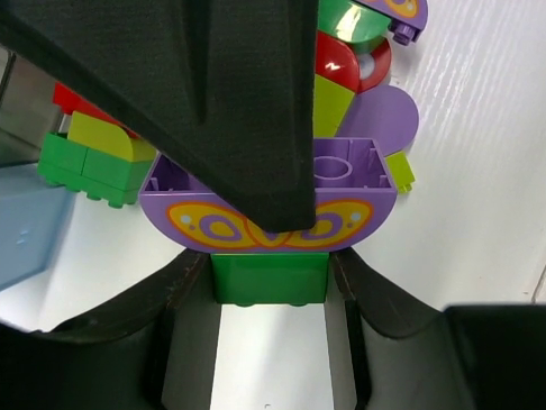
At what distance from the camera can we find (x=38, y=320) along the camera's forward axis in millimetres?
344

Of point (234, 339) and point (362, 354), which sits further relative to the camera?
point (234, 339)

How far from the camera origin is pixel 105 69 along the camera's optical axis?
0.240 ft

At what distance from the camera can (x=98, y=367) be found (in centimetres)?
5.2

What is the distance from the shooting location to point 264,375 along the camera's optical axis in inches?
12.27

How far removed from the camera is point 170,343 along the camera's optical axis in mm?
78

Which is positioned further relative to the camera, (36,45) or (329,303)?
(329,303)

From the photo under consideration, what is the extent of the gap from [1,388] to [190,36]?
0.054 m

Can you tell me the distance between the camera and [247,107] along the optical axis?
0.081 meters

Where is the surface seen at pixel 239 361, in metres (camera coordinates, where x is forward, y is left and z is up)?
(0.314, 0.023, -0.109)

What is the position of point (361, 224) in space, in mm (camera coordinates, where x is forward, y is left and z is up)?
(111, -22, -5)

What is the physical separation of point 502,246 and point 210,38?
252 millimetres

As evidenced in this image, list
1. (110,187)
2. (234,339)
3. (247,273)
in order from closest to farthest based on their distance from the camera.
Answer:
(247,273) < (110,187) < (234,339)

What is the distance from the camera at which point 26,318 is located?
34.5cm

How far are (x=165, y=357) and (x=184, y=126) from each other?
0.041 m

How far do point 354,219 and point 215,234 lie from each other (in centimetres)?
3.6

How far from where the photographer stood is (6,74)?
25.0cm
